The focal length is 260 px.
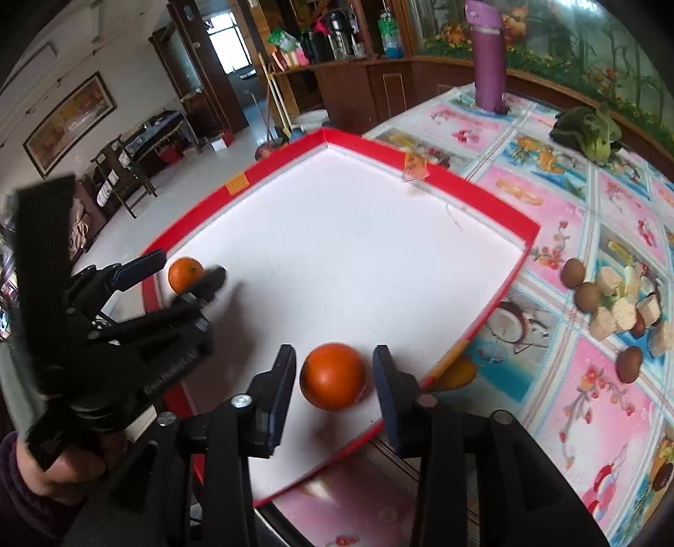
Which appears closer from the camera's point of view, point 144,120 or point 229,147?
point 229,147

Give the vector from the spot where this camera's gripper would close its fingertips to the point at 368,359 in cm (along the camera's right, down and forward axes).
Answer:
(1.9, 0.7, 1.6)

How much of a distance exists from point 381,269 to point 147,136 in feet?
11.985

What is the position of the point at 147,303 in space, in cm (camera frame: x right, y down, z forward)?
(-17.0, 1.7, 19.2)

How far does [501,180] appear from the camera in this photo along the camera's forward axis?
215 mm

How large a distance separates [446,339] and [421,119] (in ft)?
1.084

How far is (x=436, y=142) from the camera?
0.907 feet

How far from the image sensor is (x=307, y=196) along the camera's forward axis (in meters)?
0.241

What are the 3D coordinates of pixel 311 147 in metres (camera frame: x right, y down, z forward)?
(-0.027, -0.166, 0.282)

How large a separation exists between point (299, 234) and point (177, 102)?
5075 millimetres

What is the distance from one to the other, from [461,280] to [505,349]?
0.184 ft

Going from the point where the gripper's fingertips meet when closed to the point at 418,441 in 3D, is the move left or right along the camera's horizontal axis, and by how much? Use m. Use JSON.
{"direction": "right", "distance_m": 0.024}

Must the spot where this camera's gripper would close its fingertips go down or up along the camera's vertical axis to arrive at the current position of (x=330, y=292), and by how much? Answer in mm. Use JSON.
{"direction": "up", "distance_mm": 31}

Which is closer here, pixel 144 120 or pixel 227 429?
pixel 227 429

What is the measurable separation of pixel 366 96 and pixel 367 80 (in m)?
0.110

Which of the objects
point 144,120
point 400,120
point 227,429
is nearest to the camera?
point 227,429

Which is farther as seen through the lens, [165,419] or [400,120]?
[400,120]

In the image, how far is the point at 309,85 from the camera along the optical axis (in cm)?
159.0

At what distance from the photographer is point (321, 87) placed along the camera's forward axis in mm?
1281

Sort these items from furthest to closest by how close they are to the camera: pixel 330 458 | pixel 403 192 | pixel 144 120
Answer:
pixel 144 120, pixel 403 192, pixel 330 458

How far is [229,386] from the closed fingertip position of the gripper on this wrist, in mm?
80

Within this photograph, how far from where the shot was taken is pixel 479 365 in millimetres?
130

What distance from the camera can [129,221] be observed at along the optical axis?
2.325 m

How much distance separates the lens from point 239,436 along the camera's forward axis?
0.202ft

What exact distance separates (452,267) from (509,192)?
12.7 cm

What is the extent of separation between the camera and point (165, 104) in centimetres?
294.9

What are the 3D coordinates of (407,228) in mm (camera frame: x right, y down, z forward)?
(57, -44, 195)
